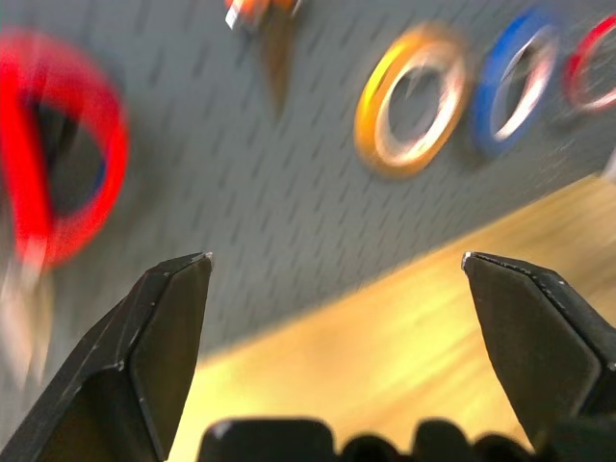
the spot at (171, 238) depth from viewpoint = 24.8 cm
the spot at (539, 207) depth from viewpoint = 49.1 cm
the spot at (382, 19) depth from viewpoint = 23.3 cm
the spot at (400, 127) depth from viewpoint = 28.7 cm
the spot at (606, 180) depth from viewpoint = 54.1 cm
